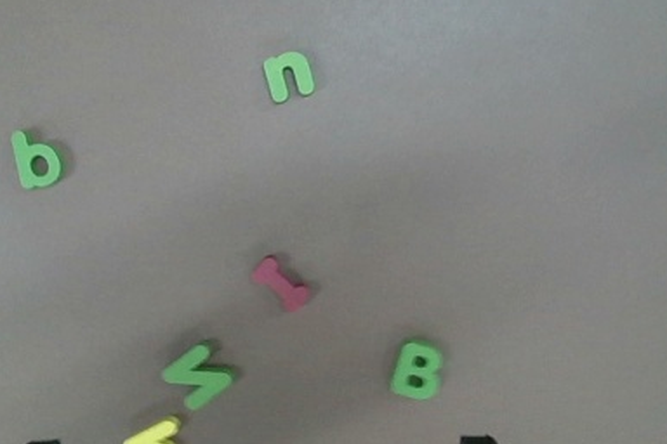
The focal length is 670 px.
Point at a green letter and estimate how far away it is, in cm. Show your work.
Location: (417, 361)
Edge pixels: (410, 398), (427, 343)
Size in pixels = √((427 - 410)² + (398 - 343)²) = 58 px
Real size ≈ 3.3 cm
Distance = focal length · real size / size in pixels = 670 · 3.3 / 58 = 38.1 cm
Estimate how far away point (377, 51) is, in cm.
35.8
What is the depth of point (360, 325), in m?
0.381
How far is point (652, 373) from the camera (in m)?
0.376
